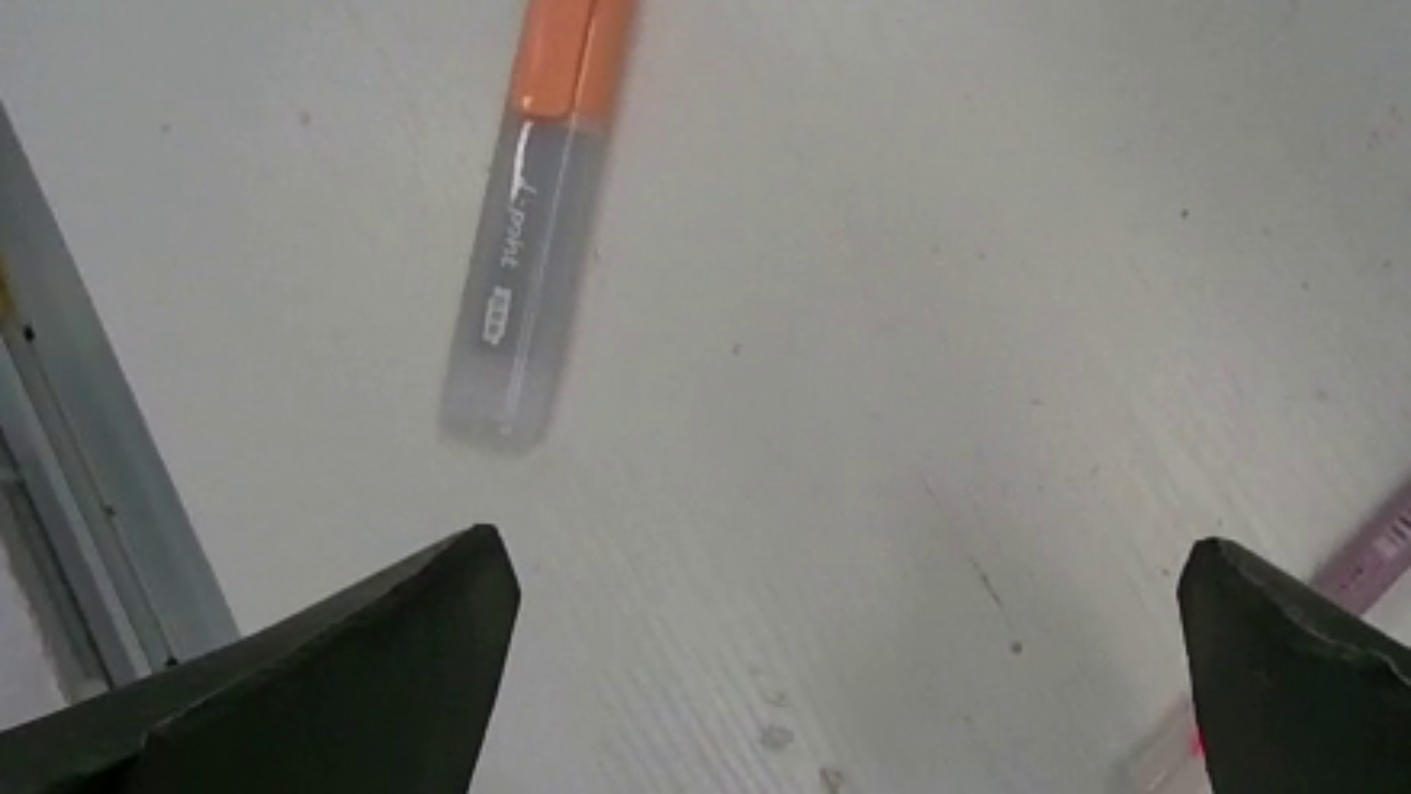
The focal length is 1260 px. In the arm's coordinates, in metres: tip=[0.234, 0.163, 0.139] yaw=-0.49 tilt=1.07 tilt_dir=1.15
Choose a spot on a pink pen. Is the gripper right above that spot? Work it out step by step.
Pink pen: pixel (1393, 554)
Spot straight below the gripper: (933, 609)
Error right in the image ≈ 0.093 m
Error up in the image ≈ 0.011 m
Image right, in the arm's axes = (cos(yaw), sin(yaw)) = (cos(-0.49), sin(-0.49)) = (0.882, -0.471)
Image up, in the arm's axes = (-sin(yaw), cos(yaw)) = (0.471, 0.882)
Move = error right × image right + error up × image up = 0.093 × (0.882, -0.471) + 0.011 × (0.471, 0.882) = (0.087, -0.034) m
New position = tip + move = (0.234, 0.163) + (0.087, -0.034) = (0.321, 0.129) m
Length of the move = √(0.087² + (-0.034)²) = 0.093 m
Lined up (within 0.02 m)? 0.093 ≥ 0.02, so no
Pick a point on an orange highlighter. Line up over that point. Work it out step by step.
Orange highlighter: pixel (541, 184)
Spot straight below the gripper: (933, 609)
Error right in the image ≈ -0.087 m
Error up in the image ≈ 0.094 m
Image right, in the arm's axes = (cos(yaw), sin(yaw)) = (cos(-0.49), sin(-0.49)) = (0.882, -0.471)
Image up, in the arm's axes = (-sin(yaw), cos(yaw)) = (0.471, 0.882)
Move = error right × image right + error up × image up = -0.087 × (0.882, -0.471) + 0.094 × (0.471, 0.882) = (-0.032, 0.124) m
New position = tip + move = (0.234, 0.163) + (-0.032, 0.124) = (0.202, 0.287) m
Length of the move = √((-0.032)² + 0.124²) = 0.128 m
Lined up before moving (within 0.02 m)? 0.128 ≥ 0.02, so no
